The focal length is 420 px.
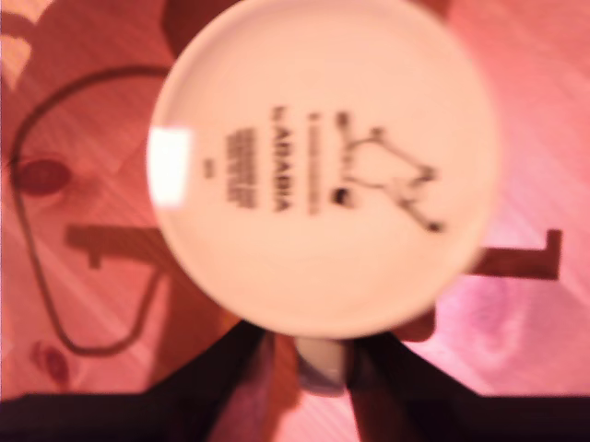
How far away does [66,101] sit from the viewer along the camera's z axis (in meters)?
0.174

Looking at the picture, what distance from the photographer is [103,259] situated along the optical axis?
18.0 centimetres

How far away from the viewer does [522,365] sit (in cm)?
15.9

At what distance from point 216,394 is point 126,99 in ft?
0.443

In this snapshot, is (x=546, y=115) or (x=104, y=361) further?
(x=104, y=361)

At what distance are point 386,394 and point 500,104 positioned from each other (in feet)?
0.378

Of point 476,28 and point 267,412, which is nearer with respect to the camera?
point 476,28

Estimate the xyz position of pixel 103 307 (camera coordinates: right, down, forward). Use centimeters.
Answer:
(-8.5, 3.7, 18.2)

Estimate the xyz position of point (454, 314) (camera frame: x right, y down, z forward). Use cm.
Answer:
(5.9, 3.6, 16.1)

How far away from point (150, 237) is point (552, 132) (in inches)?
6.24

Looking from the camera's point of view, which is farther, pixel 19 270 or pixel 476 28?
pixel 19 270

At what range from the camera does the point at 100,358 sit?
0.185 metres

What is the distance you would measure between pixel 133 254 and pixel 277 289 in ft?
0.362

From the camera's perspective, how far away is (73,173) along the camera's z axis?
0.177 m

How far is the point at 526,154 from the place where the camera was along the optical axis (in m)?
0.151

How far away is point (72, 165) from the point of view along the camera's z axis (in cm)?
17.7

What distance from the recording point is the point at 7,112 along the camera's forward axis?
0.586 ft

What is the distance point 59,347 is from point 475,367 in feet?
0.577

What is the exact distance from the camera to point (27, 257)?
0.185 meters

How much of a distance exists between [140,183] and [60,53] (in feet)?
0.205

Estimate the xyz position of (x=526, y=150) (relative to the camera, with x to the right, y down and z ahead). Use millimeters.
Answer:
(81, -25, 151)
